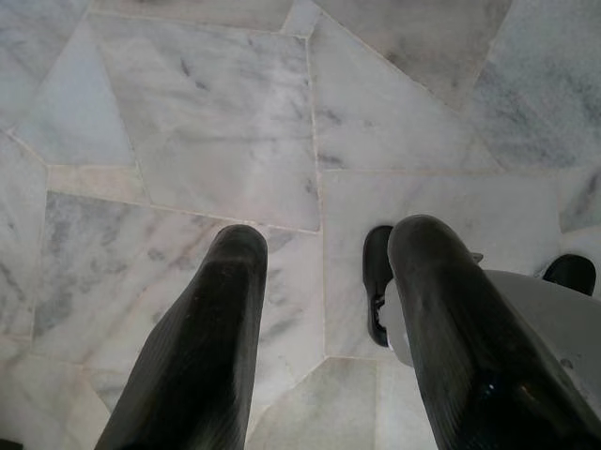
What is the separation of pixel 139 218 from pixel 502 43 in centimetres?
66.7

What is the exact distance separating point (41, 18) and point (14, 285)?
1.594 feet

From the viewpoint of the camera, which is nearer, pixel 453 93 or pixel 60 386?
pixel 453 93

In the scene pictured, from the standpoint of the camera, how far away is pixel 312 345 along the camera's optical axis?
0.66 metres

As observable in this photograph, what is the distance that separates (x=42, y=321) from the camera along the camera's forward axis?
0.70 meters

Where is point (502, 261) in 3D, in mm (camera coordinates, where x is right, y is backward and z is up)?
(320, -611, -55)

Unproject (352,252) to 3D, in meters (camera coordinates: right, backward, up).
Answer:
(0.080, -0.630, -0.042)

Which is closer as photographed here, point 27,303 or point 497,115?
point 497,115

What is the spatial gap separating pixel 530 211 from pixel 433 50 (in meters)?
0.30

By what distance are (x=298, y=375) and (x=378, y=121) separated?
1.488ft

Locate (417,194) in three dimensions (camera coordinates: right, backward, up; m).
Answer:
(0.183, -0.615, 0.053)

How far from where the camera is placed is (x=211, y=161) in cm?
64.7

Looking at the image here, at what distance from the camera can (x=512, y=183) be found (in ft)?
1.98

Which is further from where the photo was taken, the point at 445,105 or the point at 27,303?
the point at 27,303

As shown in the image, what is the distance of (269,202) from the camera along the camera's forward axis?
64.0 centimetres

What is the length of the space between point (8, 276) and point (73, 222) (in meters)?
0.17

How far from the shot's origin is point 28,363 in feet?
2.34

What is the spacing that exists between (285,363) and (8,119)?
26.25 inches

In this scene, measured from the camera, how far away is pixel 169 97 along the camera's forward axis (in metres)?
0.65

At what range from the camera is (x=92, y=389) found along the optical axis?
704 millimetres

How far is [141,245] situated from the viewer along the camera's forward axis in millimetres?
673
